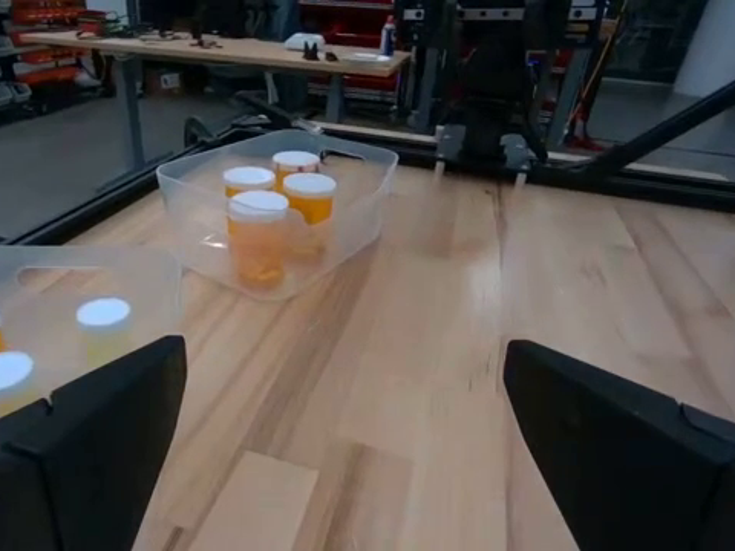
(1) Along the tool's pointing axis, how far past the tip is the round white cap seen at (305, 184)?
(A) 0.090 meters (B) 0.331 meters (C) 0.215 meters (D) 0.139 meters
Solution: (B)
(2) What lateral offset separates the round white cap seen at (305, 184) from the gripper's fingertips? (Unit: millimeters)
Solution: left 17 millimeters
